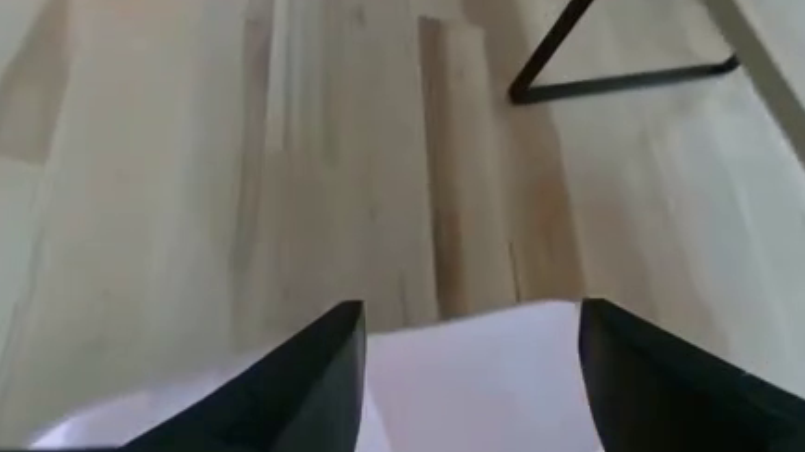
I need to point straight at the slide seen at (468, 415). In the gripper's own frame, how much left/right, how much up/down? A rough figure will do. Right 0.01m; down 0.11m.
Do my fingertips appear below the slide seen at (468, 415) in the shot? No.
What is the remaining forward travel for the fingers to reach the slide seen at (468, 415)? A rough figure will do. Approx. 0.11m.
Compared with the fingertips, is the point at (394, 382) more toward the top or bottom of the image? Bottom.
